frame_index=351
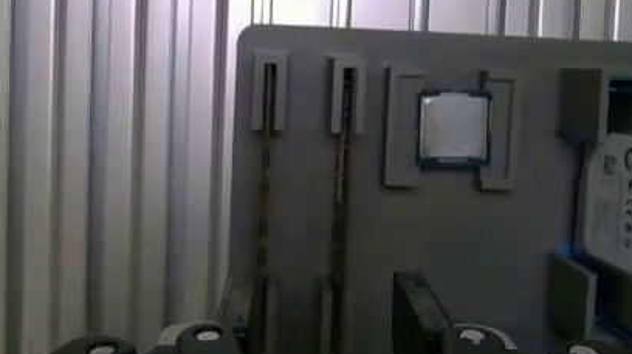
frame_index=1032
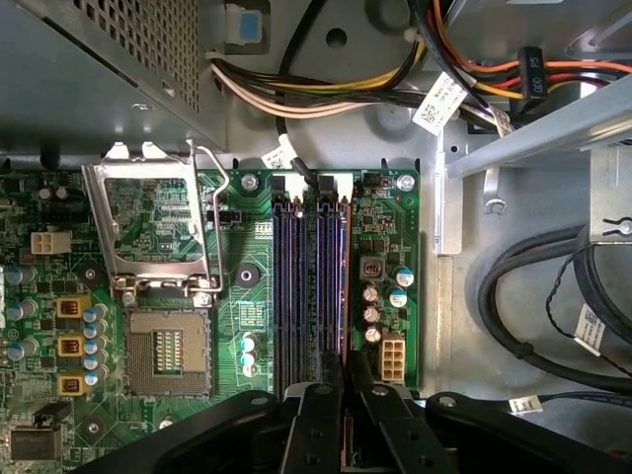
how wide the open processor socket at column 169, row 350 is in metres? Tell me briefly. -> Close to 0.040 m.
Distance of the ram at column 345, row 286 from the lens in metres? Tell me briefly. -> Estimated at 0.171 m.
